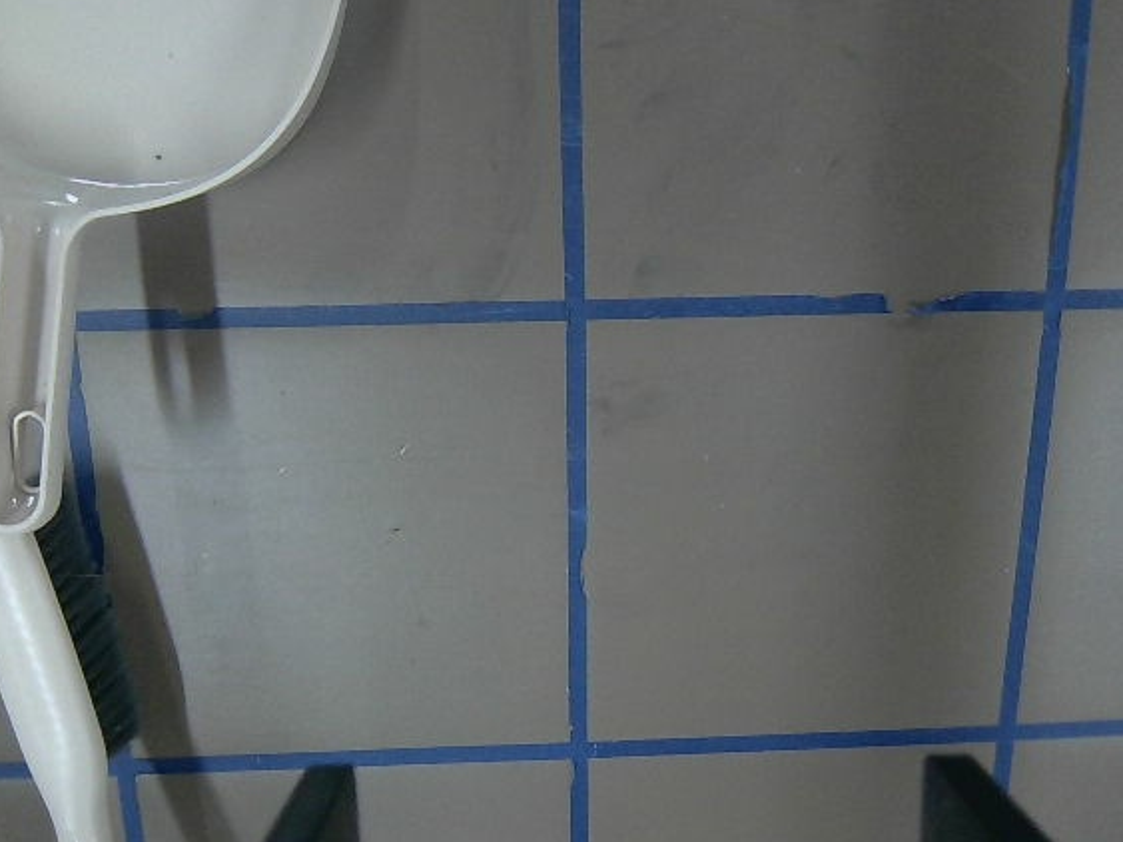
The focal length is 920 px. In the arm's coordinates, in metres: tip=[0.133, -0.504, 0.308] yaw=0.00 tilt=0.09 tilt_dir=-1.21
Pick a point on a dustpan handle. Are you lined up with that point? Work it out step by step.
Dustpan handle: pixel (20, 441)
Spot straight below the gripper: (574, 456)
Offset right in the image ≈ -0.229 m
Offset up in the image ≈ 0.027 m
Image right, in the arm's axes = (cos(yaw), sin(yaw)) = (cos(0.00), sin(0.00)) = (1.000, 0.000)
Image up, in the arm's axes = (-sin(yaw), cos(yaw)) = (0.000, 1.000)
Move = offset right × image right + offset up × image up = -0.229 × (1.000, 0.000) + 0.027 × (0.000, 1.000) = (-0.229, 0.027) m
Target = tip + move = (0.133, -0.504) + (-0.229, 0.027) = (-0.096, -0.477) m
Length of the move = √((-0.229)² + 0.027²) = 0.231 m
Lined up (within 0.02 m)? 0.231 ≥ 0.02, so no
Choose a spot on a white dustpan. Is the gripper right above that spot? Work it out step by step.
White dustpan: pixel (96, 92)
Spot straight below the gripper: (574, 456)
Offset right in the image ≈ -0.213 m
Offset up in the image ≈ 0.175 m
Image right, in the arm's axes = (cos(yaw), sin(yaw)) = (cos(0.00), sin(0.00)) = (1.000, 0.000)
Image up, in the arm's axes = (-sin(yaw), cos(yaw)) = (0.000, 1.000)
Move = offset right × image right + offset up × image up = -0.213 × (1.000, 0.000) + 0.175 × (0.000, 1.000) = (-0.213, 0.175) m
Target = tip + move = (0.133, -0.504) + (-0.213, 0.175) = (-0.080, -0.329) m
Length of the move = √((-0.213)² + 0.175²) = 0.276 m
Lined up (within 0.02 m)? 0.276 ≥ 0.02, so no
